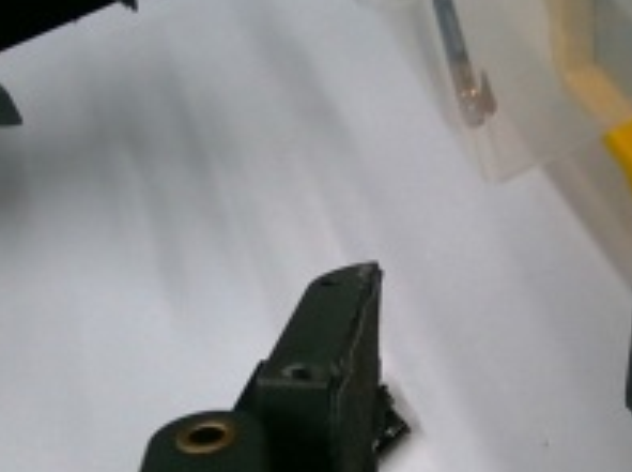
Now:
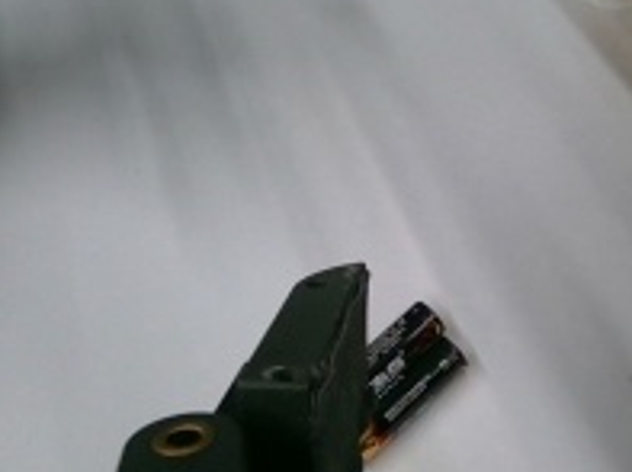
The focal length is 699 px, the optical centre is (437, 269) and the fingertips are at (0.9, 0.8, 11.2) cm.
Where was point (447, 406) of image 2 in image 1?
[395, 464]
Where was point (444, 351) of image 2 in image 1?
[390, 421]
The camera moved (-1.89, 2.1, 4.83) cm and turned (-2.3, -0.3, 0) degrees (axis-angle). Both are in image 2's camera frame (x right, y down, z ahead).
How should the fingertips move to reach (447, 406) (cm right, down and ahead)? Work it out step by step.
Same point in image 1: (395, 464)
Lens distortion: small
Without the rotation = (395, 464) rotated by (2.3, 0.3, 0) degrees = (399, 434)
Disparity in x = 399 − 447 = -48 px
Pixels from centre = 399 − 437 = -38 px
Depth = (focal length × move right − pixels from centre × move ahead) / disparity = (699 × (-1.89) − (-38) × 4.83) / (-48) = (-1321.11 − (-183.54)) / (-48) = -1137.57 / (-48) = 23.7 cm
Right of the camera = (x − centre x) × depth / focal length = (447 − 437) × 23.7 / 699 = 0.3 cm
Down from the camera = (y − centre y) × depth / focal length = (406 − 269) × 23.7 / 699 = 4.6 cm
Offset = (right, down, depth) − fingertips = (0.3, 4.6, 23.7) − (0.9, 0.8, 11.2) = (-0.6, 3.8, 12.5) cm
Is that point where the fingertips would close? no
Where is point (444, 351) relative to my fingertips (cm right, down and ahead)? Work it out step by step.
Same point in image 1: (390, 421)
Lens distortion: small
Without the rotation = (390, 421) rotated by (2.3, 0.3, 0) degrees = (394, 392)
Disparity in x = 394 − 444 = -50 px
Pixels from centre = 394 − 437 = -43 px
Depth = (focal length × move right − pixels from centre × move ahead) / disparity = (699 × (-1.89) − (-43) × 4.83) / (-50) = (-1321.11 − (-207.69)) / (-50) = -1113.42 / (-50) = 22.3 cm
Right of the camera = (x − centre x) × depth / focal length = (444 − 437) × 22.3 / 699 = 0.2 cm
Down from the camera = (y − centre y) × depth / focal length = (351 − 269) × 22.3 / 699 = 2.6 cm
Offset = (right, down, depth) − fingertips = (0.2, 2.6, 22.3) − (0.9, 0.8, 11.2) = (-0.7, 1.8, 11.1) cm
Is that point where the fingertips would close? no
